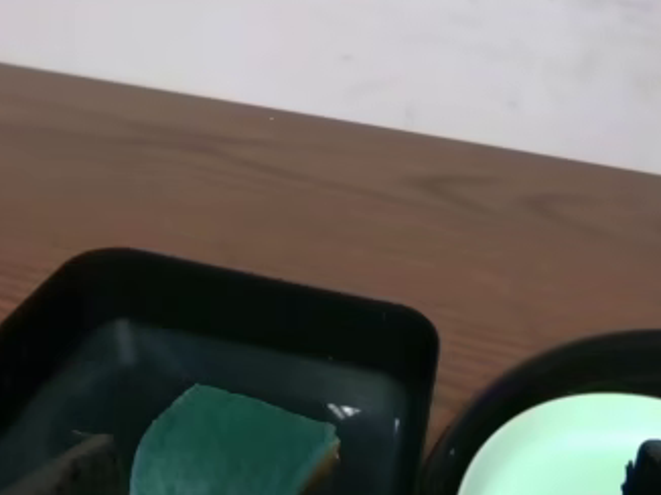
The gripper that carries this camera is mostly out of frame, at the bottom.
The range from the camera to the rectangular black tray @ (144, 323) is 348 mm.
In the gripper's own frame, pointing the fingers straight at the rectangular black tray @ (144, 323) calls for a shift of 123 mm to the left and 120 mm down.
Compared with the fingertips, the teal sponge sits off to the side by 55 mm to the left.
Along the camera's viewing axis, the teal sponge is 251 mm out.
